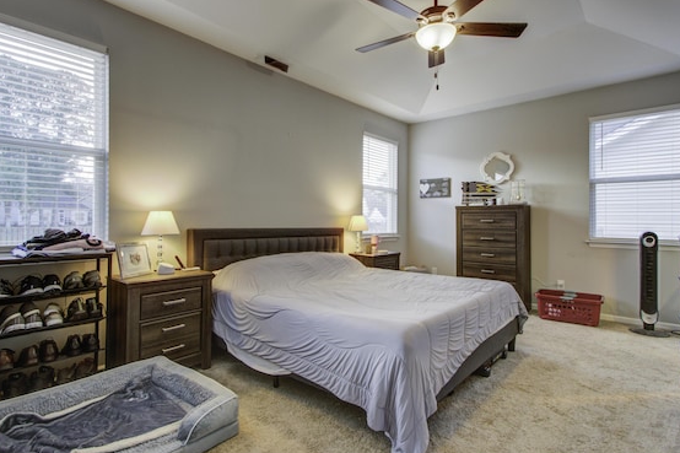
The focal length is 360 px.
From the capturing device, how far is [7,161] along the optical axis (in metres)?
2.52

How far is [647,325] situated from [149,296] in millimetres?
5094

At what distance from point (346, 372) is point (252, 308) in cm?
101

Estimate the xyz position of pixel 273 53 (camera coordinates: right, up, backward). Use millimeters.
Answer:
(-698, 1804, -3689)

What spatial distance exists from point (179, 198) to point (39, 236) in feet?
3.56

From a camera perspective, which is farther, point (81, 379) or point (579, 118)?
point (579, 118)

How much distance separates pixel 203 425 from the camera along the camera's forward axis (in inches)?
75.4

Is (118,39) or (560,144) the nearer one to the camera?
(118,39)

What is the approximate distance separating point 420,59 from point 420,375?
3956 millimetres

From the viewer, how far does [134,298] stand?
2605 millimetres

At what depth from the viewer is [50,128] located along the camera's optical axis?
2684mm

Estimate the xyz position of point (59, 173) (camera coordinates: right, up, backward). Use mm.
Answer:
(-2159, 409, -2745)

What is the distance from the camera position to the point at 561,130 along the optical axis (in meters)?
4.85

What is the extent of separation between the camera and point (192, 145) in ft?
11.4

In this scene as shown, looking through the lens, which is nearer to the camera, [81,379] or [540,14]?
[81,379]

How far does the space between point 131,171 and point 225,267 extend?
1.20m

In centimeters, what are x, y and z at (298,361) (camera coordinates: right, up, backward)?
(-28, -90, -243)

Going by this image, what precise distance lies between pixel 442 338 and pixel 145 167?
2792 mm

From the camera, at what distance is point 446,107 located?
547 centimetres

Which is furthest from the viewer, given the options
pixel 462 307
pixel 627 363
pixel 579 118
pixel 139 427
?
pixel 579 118

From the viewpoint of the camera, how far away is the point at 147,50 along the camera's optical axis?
313 cm

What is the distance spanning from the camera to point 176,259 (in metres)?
3.35

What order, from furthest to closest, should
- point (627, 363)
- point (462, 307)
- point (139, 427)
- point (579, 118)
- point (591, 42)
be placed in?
point (579, 118)
point (591, 42)
point (627, 363)
point (462, 307)
point (139, 427)
